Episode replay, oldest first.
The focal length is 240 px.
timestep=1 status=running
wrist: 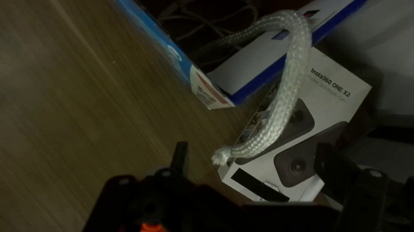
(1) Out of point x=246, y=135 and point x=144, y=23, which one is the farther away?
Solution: point x=246, y=135
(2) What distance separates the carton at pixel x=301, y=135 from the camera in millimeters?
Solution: 325
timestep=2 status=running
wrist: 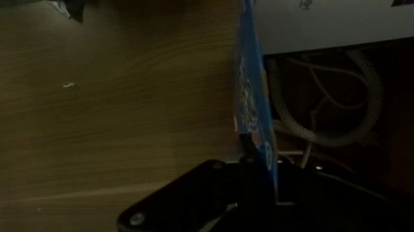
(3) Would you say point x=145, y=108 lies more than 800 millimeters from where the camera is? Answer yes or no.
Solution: No.
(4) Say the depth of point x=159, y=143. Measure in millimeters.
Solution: 352
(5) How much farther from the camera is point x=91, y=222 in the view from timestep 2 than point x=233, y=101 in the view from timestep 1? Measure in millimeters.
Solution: 235
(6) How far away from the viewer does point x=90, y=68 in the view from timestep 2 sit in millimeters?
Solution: 340
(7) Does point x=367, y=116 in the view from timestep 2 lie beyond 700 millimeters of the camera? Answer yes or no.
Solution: No.
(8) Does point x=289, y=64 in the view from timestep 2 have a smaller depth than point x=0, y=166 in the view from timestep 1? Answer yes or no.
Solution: Yes.
